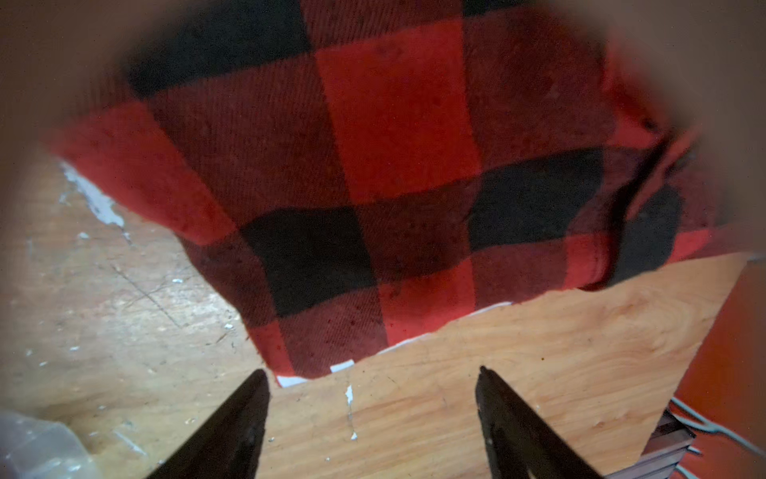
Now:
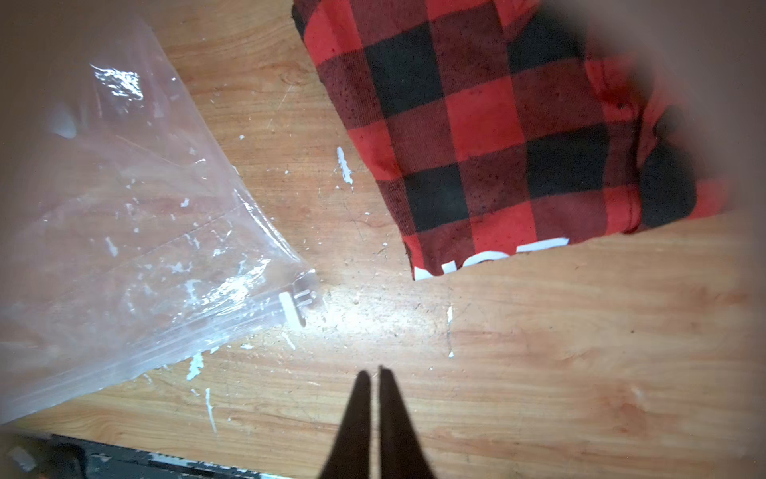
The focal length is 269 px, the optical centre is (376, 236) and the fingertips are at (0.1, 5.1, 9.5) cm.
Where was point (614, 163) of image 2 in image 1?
[595, 207]
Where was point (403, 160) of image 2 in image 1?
[233, 192]
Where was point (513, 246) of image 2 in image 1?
[442, 324]
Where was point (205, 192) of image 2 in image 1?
out of view
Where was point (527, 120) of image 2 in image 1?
[485, 128]
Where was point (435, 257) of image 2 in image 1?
[316, 355]
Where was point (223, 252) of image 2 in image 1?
out of view
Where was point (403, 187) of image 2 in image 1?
[243, 247]
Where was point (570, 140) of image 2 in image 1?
[550, 173]
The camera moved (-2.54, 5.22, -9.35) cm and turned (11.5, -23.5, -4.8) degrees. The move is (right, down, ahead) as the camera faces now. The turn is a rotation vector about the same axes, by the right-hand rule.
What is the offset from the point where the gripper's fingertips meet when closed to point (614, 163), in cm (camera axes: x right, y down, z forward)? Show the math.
Match in image 1: (595, 207)
Lens distortion: small
Corrected for the turn = (595, 207) rotated by (-11.5, 23.5, 4.8) degrees = (900, 299)
Disparity in x = 900 - 614 = 286 px
Pixels from centre = 900 - 376 = 524 px
Depth = (focal length · move right - pixels from centre · move ahead) / disparity = (269 · (-2.54) - 524 · (-9.35)) / 286 = (-683.26 - (-4899.4)) / 286 = 4216.14 / 286 = 14.7 cm
Right of the camera ≈ 13.1 cm
Down from the camera ≈ -3.8 cm
From the fingertips = (right, down, depth) - fingertips = (13.1, -3.8, 14.7) - (0.1, 5.1, 9.5) = (13.0, -8.9, 5.2) cm
Between the fingers? no
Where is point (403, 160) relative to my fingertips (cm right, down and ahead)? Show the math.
Match in image 1: (233, 192)
Lens distortion: small
Corrected for the turn = (233, 192) rotated by (-11.5, 23.5, 4.8) degrees = (357, 243)
Disparity in y = 243 - 160 = 83 px
Pixels from centre = 243 - 236 = 7 px
Depth = (focal length · move down - pixels from centre · move ahead) / disparity = (269 · 5.22 - 7 · (-9.35)) / 83 = (1404.18 - (-65.45)) / 83 = 1469.63 / 83 = 17.7 cm
Right of the camera ≈ 1.8 cm
Down from the camera ≈ -4.7 cm
From the fingertips = (right, down, depth) - fingertips = (1.8, -4.7, 17.7) - (0.1, 5.1, 9.5) = (1.7, -9.8, 8.2) cm
Between the fingers? no
